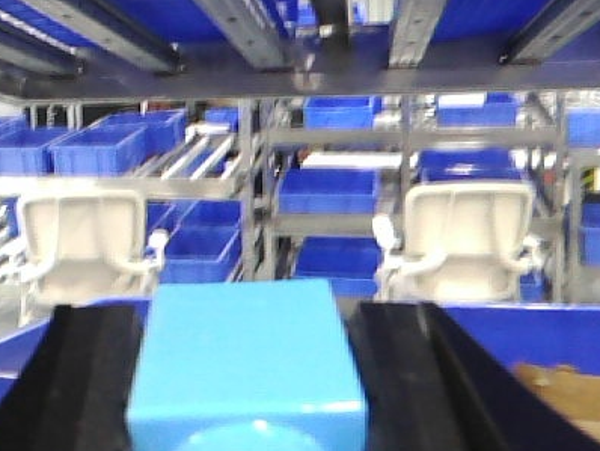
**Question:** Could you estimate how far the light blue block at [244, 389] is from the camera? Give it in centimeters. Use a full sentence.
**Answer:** Measured from the camera, the light blue block at [244, 389] is 9.2 centimeters away.

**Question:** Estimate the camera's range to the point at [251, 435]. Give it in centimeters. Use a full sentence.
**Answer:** The image puts the point at [251, 435] at a depth of 8.8 centimeters.

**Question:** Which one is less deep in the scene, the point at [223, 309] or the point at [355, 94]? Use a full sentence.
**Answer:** Checking the point at [223, 309] against the point at [355, 94], the one with less depth is the point at [223, 309].

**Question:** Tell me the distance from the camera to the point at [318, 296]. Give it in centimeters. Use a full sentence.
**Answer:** The point at [318, 296] lies at roughly 11.3 centimeters from the camera.

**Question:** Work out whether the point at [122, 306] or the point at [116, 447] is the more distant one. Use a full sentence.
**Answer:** Between the point at [122, 306] and the point at [116, 447], the greater distance from the camera belongs to the point at [122, 306].

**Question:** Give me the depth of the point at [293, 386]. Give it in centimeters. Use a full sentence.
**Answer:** From the lens, the point at [293, 386] is about 9.3 centimeters away.

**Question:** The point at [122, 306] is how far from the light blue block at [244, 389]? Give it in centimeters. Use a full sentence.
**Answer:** The distance separating the light blue block at [244, 389] and the point at [122, 306] is roughly 3.1 centimeters.

